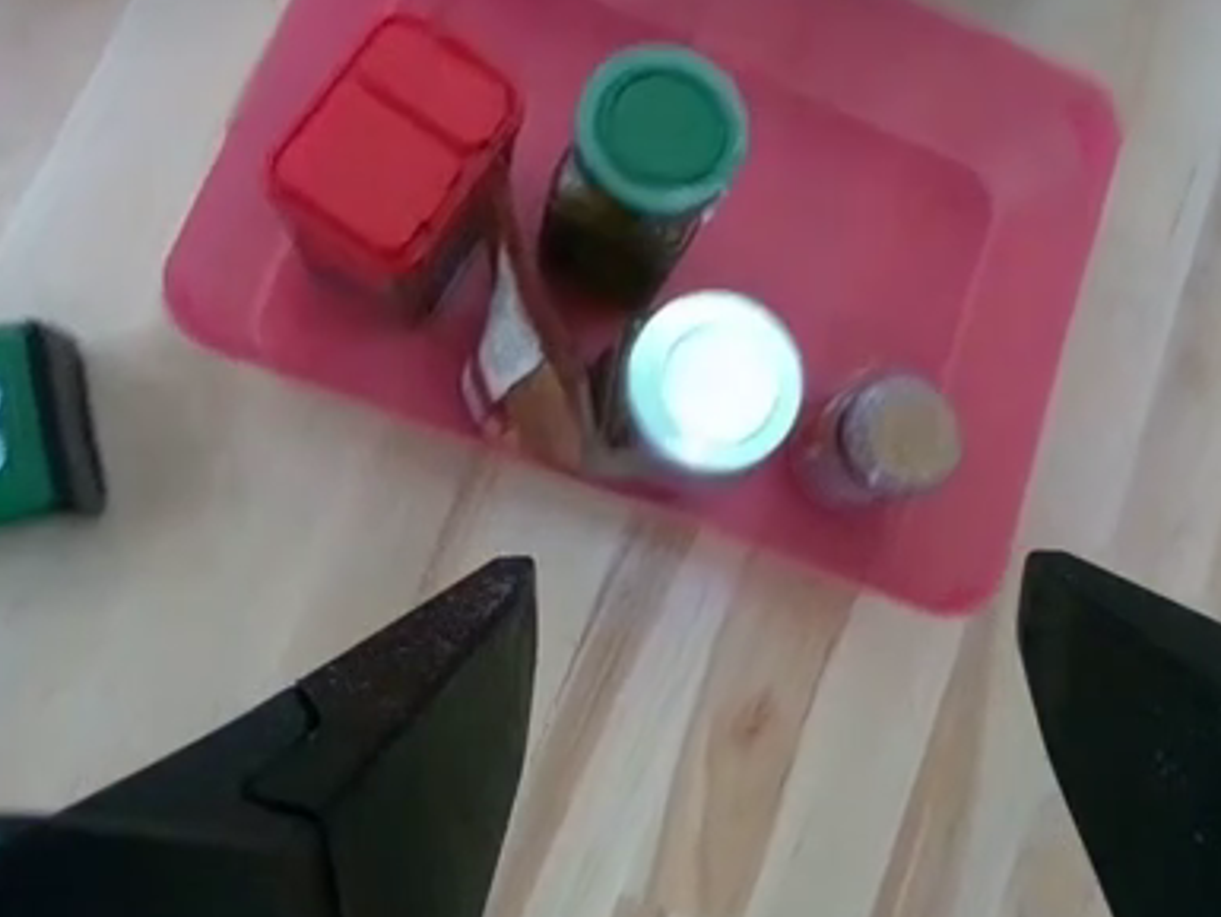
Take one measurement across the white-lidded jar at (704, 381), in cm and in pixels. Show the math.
Physical span ≈ 4.7 cm
Edges: (704, 290), (704, 477)
Span in the image = 477 - 290 = 187 px
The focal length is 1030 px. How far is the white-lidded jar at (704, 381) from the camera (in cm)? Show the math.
Distance from the camera = focal length × physical span / span in the image = 1030 × 4.7 / 187 = 25.9 cm
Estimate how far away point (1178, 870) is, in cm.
7.8
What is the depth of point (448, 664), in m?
0.078
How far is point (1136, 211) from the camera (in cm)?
41.4
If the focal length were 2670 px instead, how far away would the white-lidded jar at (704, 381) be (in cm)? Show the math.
Distance from the camera = focal length × physical span / span in the image = 2670 × 4.7 / 187 = 67.1 cm
